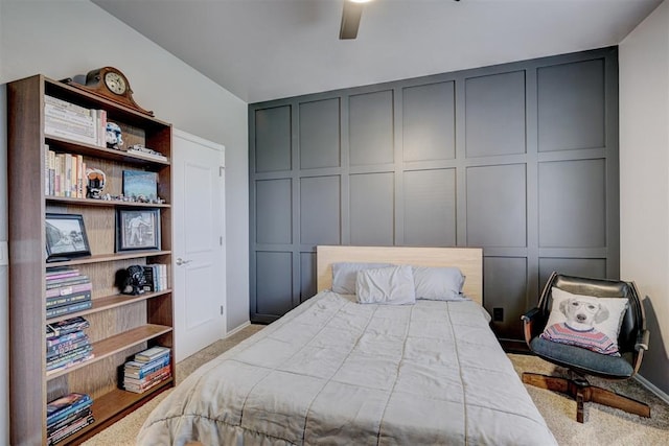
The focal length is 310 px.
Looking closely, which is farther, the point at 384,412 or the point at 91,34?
the point at 91,34

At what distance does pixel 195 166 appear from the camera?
296 centimetres

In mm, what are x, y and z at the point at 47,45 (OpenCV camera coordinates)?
(-1754, -1086, 1886)

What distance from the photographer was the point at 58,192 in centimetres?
171

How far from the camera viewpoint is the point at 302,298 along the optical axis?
12.1ft

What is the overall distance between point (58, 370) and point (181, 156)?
5.90 feet

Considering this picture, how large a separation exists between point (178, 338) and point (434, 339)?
7.29 ft

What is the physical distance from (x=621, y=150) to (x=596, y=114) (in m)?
0.39

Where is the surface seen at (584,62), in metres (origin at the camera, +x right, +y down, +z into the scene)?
(2.25, -1.45, 2.77)

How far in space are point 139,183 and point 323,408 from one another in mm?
2071

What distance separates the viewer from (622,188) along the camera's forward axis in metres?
2.62

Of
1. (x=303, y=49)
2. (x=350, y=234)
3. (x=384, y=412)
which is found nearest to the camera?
(x=384, y=412)

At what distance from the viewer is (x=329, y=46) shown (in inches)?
104

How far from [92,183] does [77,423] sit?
4.68 feet

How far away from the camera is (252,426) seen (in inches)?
48.7

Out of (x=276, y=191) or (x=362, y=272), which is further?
(x=276, y=191)

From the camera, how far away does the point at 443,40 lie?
2.56 meters

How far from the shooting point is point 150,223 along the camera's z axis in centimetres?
235

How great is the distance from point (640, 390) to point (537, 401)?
2.88 ft

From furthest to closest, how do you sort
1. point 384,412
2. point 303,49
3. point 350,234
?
point 350,234 > point 303,49 > point 384,412

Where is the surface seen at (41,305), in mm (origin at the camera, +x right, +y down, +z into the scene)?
(-1488, 419, 1565)

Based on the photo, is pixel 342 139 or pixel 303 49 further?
pixel 342 139

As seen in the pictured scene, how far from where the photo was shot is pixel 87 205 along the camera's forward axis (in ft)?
6.70
